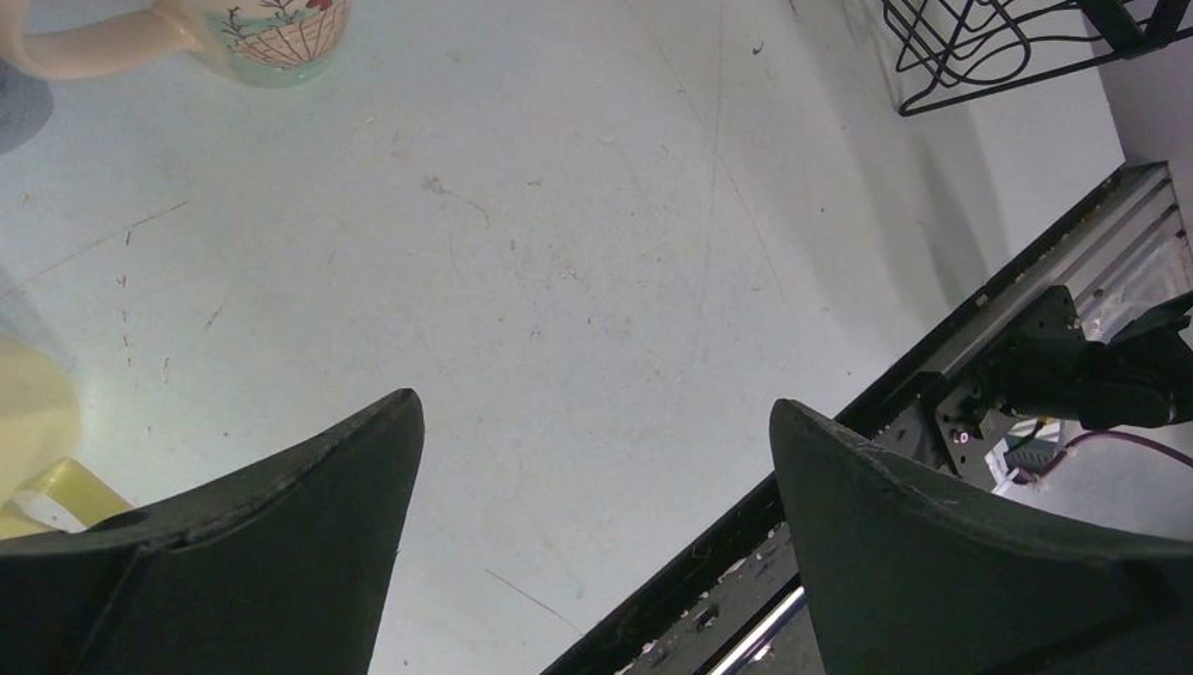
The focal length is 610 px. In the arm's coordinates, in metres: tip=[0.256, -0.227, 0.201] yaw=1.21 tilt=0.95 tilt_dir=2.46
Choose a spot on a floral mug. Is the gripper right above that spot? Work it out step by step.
Floral mug: pixel (262, 41)
Where the gripper would land: (453, 375)
Gap right in the image ~ -0.085 m
Gap up in the image ~ 0.134 m
Image right, in the arm's axes = (cos(yaw), sin(yaw)) = (cos(1.21), sin(1.21)) = (0.353, 0.936)
Image up, in the arm's axes = (-sin(yaw), cos(yaw)) = (-0.936, 0.353)
Move = gap right * image right + gap up * image up = -0.085 * (0.353, 0.936) + 0.134 * (-0.936, 0.353) = (-0.155, -0.032) m
Goal = tip + move = (0.256, -0.227) + (-0.155, -0.032) = (0.101, -0.259) m
Distance to move = sqrt((-0.155)**2 + (-0.032)**2) = 0.158 m
Lined up (within 0.02 m)? 0.158 >= 0.02, so no
